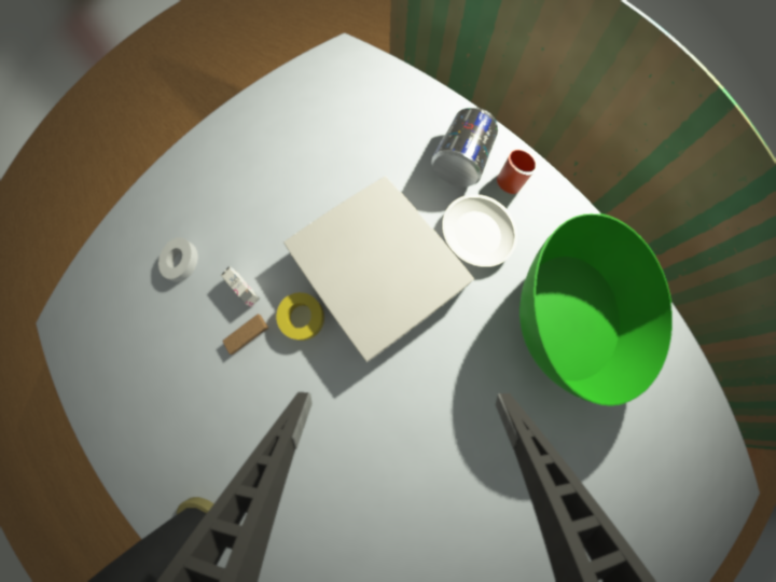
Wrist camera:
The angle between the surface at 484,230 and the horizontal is 0°.
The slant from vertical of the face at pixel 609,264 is 21°.
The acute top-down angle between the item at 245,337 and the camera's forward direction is 50°.
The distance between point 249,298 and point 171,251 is 17.1 cm.
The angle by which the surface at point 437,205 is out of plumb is 90°.
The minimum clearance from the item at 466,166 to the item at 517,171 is 2.4 cm.
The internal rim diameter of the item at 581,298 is 23.5 cm.
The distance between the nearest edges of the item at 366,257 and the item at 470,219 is 1.2 cm.
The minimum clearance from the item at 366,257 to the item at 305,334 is 0.7 cm.
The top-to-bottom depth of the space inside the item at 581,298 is 9.4 cm.
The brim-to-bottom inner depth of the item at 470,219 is 1.5 cm.
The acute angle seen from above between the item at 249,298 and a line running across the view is 42°.
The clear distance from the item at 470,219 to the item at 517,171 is 3.8 cm.
